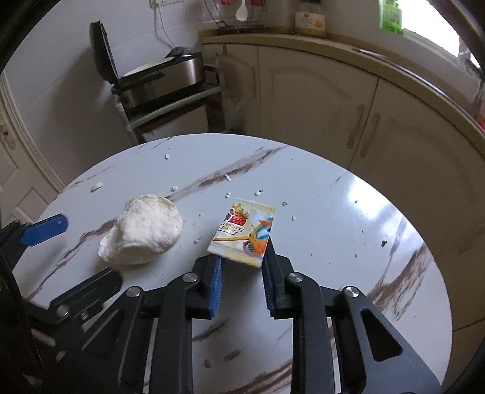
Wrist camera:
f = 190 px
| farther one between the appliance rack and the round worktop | The appliance rack. |
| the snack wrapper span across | 2.9 cm. |
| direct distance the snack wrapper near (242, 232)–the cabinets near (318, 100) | 53.2 cm. |
